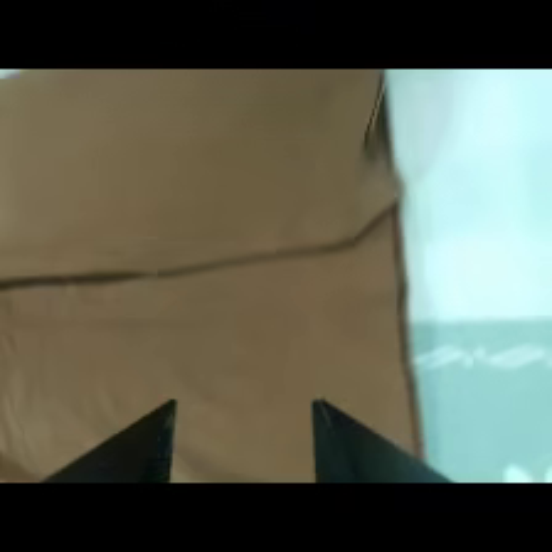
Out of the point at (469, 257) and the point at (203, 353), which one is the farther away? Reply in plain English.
Comparing how far the point at (469, 257) and the point at (203, 353) are from the camera, the farther is the point at (203, 353).

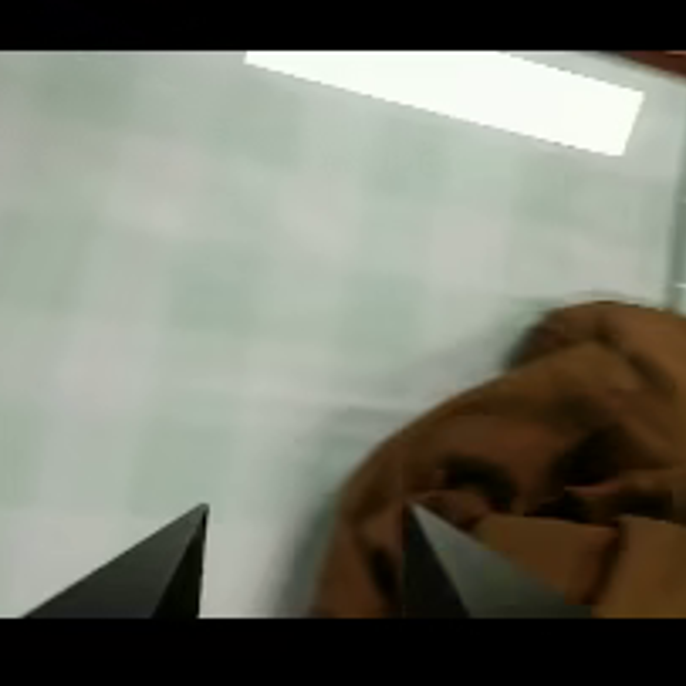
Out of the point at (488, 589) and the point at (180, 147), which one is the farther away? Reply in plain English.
Comparing how far the point at (488, 589) and the point at (180, 147) are from the camera, the farther is the point at (180, 147).

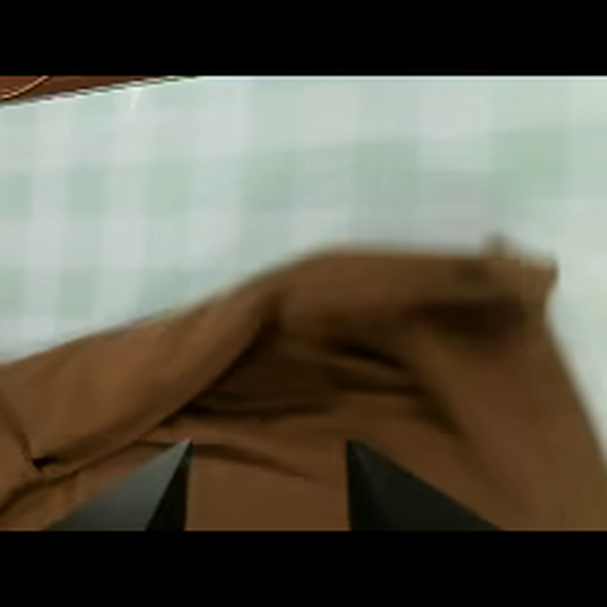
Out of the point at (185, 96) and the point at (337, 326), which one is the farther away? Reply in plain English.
Comparing how far the point at (185, 96) and the point at (337, 326) are from the camera, the farther is the point at (185, 96).

